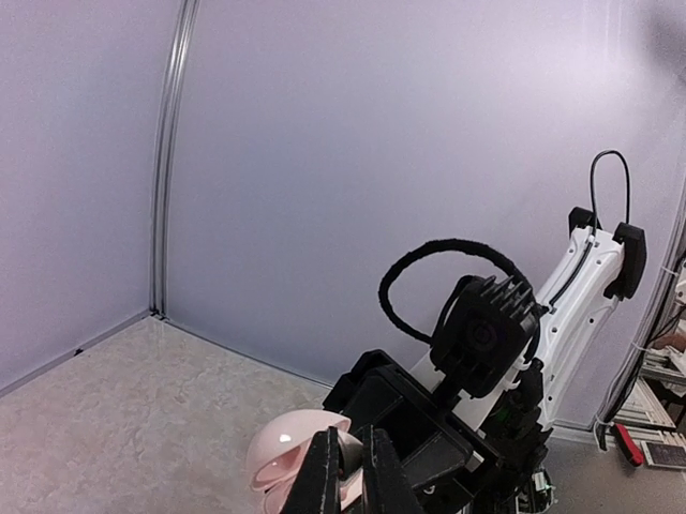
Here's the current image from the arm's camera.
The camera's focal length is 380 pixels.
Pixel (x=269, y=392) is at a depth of 62.8 centimetres.
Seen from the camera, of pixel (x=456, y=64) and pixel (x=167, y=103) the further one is pixel (x=167, y=103).
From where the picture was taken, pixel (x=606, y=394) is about 59.5 centimetres away.
